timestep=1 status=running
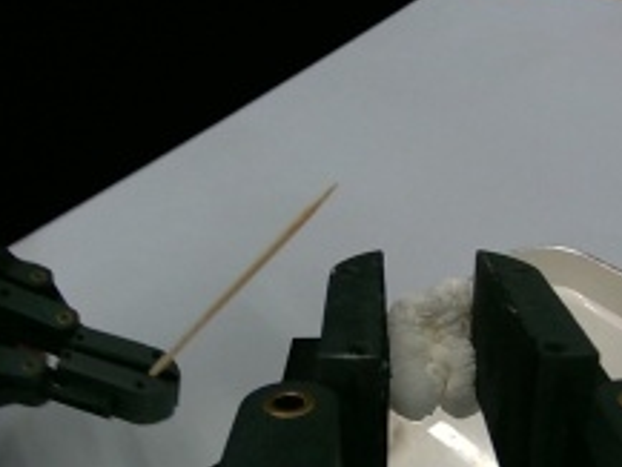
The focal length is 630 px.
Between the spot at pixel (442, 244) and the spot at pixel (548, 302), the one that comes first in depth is the spot at pixel (548, 302).
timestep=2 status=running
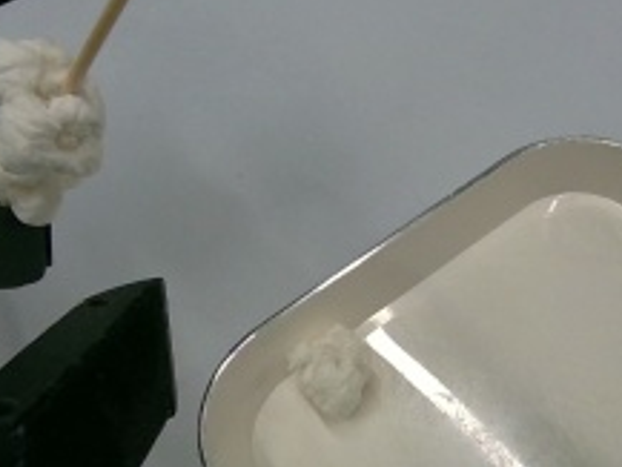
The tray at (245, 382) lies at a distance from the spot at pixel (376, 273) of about 1.9 in.
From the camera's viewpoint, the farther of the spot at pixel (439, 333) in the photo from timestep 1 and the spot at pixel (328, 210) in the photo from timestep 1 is the spot at pixel (328, 210) in the photo from timestep 1.
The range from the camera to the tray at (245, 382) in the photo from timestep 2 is 6.7 in.
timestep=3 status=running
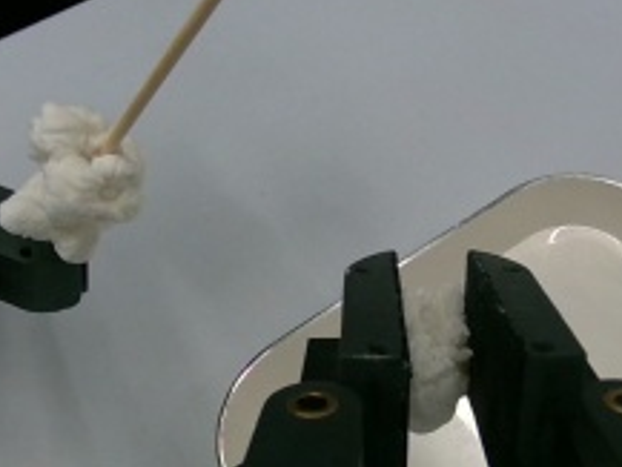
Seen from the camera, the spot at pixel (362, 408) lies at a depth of 2.9 in.
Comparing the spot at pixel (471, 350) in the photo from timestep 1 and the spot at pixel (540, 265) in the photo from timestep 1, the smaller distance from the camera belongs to the spot at pixel (471, 350) in the photo from timestep 1.
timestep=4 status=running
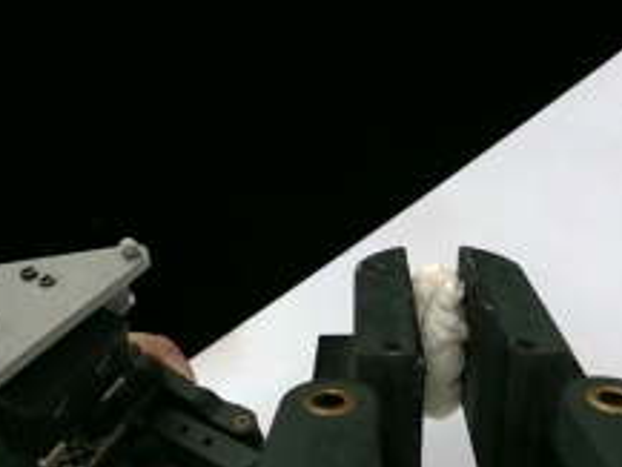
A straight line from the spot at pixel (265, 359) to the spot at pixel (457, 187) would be 7.6 in long.
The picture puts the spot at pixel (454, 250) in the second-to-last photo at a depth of 7.8 in.
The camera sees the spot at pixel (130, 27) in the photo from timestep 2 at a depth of 13.8 in.
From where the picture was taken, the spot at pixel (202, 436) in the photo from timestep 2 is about 6.2 in away.
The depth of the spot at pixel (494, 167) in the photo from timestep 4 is 18.3 in.
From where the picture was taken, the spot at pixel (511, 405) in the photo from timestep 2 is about 6.1 in away.
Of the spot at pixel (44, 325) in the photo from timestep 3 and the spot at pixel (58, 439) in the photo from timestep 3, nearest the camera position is the spot at pixel (58, 439) in the photo from timestep 3.
